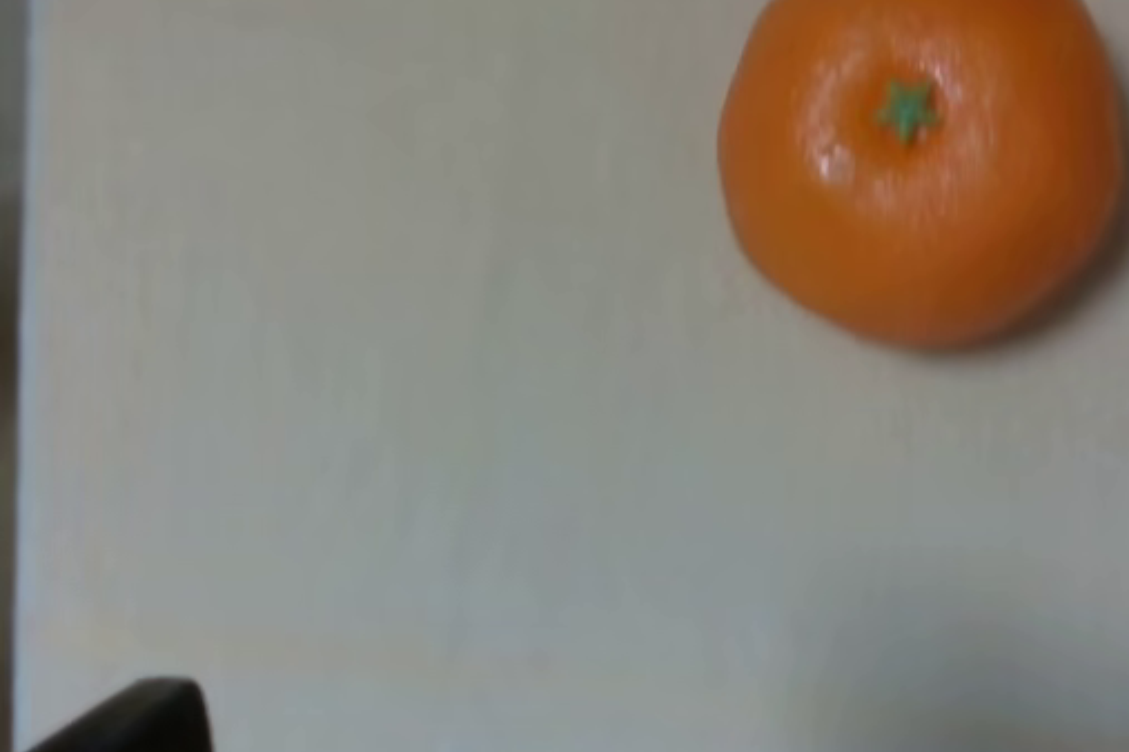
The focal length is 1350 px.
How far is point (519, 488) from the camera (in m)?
0.30
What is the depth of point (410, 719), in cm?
30.8
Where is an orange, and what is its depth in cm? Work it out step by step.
Position in the image: (923, 127)
Edges: (741, 64), (1113, 213)
Apparent size = sqrt((1113 - 741)^2 + (213 - 64)^2) = 401 px
True size: about 7.5 cm
Depth = focal length * true size / apparent size = 1350 * 7.5 / 401 = 25.2 cm
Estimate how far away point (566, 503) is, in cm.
30.3
